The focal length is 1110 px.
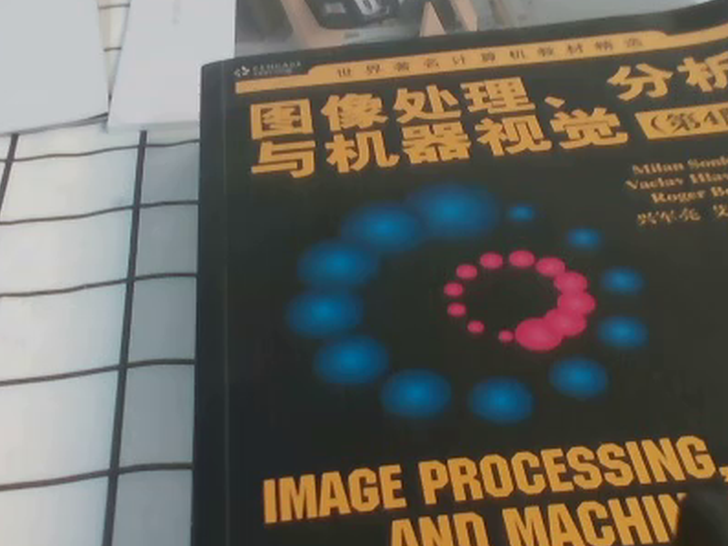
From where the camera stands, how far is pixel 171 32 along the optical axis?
490 mm

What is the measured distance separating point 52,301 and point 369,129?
0.11 meters

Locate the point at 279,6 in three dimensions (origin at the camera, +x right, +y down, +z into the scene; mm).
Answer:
(-38, -118, 504)

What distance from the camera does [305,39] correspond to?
0.48m

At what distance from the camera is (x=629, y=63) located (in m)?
0.38

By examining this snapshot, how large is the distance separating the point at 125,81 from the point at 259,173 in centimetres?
14.4

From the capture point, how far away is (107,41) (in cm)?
48.8

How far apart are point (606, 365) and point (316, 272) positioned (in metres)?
0.08

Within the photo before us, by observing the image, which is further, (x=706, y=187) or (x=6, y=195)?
(x=6, y=195)

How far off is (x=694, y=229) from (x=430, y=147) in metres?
0.08

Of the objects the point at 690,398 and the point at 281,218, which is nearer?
the point at 690,398

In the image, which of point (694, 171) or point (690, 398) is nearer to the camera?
point (690, 398)

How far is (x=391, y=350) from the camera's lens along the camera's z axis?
0.892 ft

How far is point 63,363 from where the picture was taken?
32.7cm

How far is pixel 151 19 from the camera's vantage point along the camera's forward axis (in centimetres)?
50.1

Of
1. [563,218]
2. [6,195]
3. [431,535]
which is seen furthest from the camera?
[6,195]

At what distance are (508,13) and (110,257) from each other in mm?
213

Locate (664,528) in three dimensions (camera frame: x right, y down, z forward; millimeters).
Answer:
(61, 52, 225)

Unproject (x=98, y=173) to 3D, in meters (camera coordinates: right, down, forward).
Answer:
(-0.096, -0.036, 0.406)

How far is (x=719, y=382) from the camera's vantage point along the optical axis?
0.26m

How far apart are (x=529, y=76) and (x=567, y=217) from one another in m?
0.08

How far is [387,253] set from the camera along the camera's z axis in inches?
11.93

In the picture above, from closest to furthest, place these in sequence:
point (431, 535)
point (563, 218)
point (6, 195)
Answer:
1. point (431, 535)
2. point (563, 218)
3. point (6, 195)
